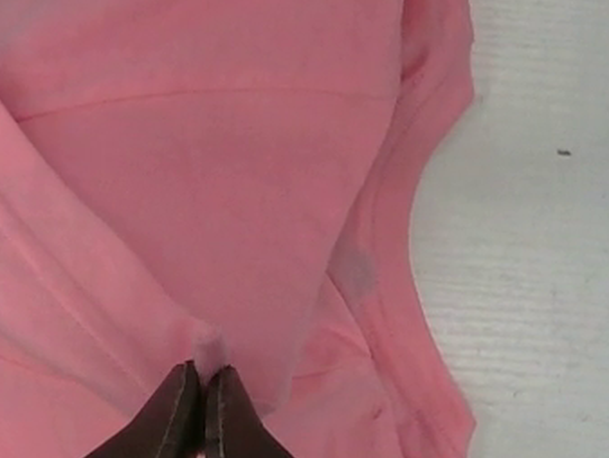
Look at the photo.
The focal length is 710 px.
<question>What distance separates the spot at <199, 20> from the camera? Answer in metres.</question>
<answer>0.258 metres.</answer>
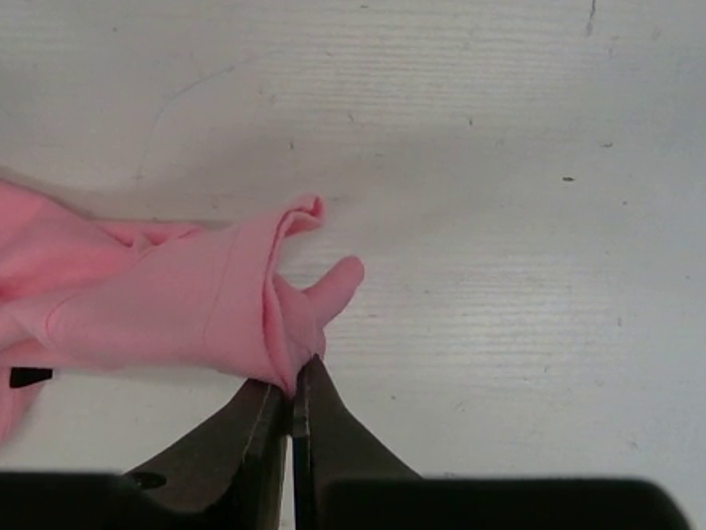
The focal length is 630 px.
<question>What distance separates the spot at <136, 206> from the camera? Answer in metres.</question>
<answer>0.307 metres.</answer>
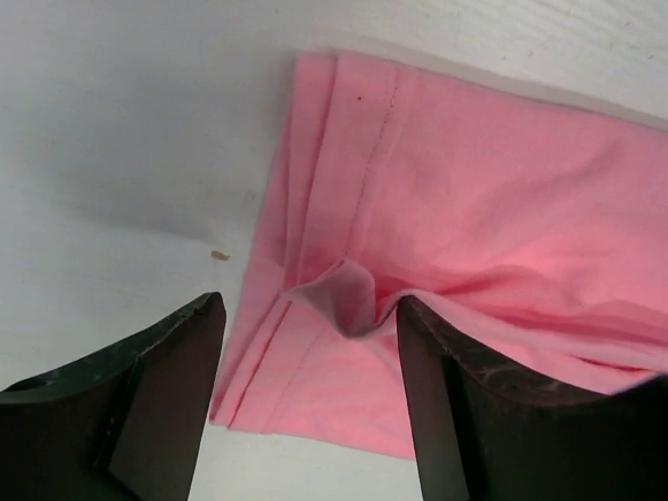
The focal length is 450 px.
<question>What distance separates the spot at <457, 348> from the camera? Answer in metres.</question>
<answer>0.096 metres.</answer>
